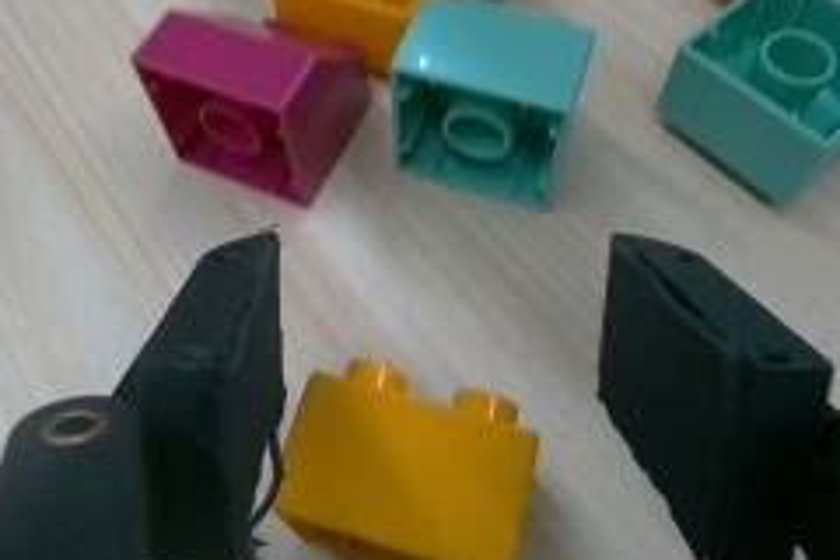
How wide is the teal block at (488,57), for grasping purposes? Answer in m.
roughly 0.030 m
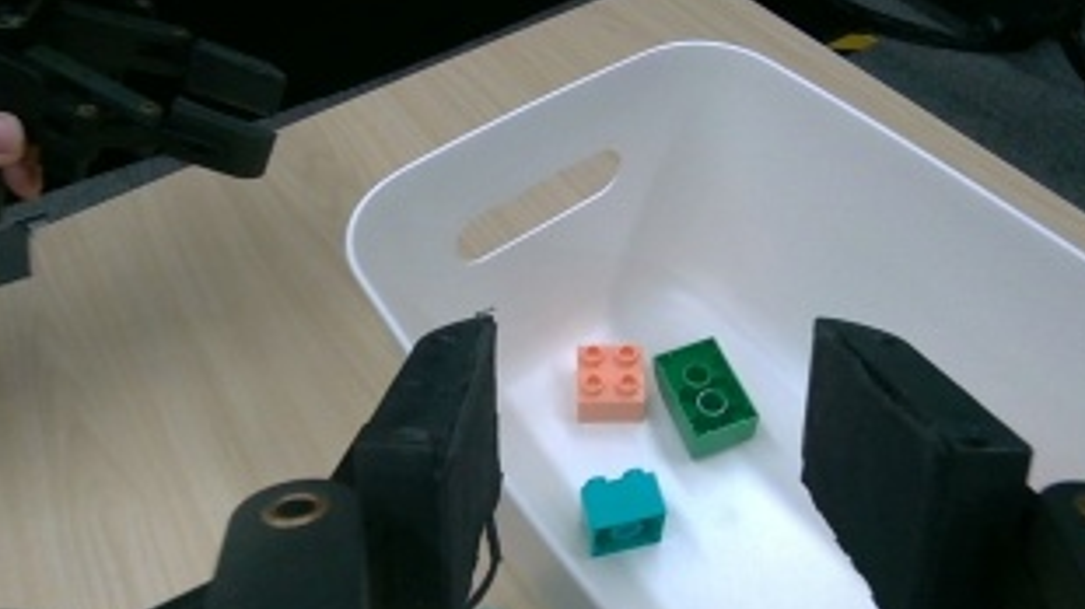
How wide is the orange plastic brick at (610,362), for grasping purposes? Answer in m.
roughly 0.031 m
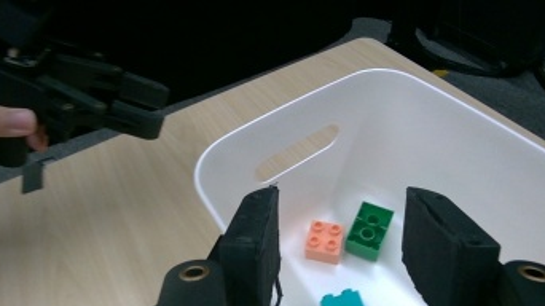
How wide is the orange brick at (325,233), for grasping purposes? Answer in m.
roughly 0.030 m
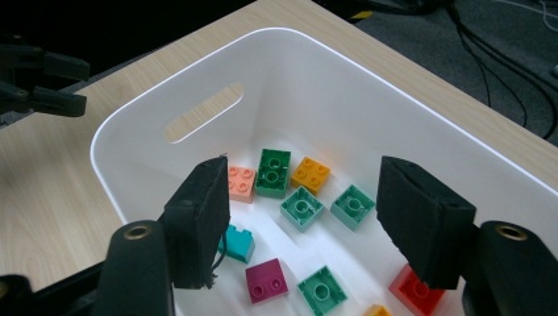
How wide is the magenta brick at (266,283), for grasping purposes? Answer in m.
roughly 0.032 m
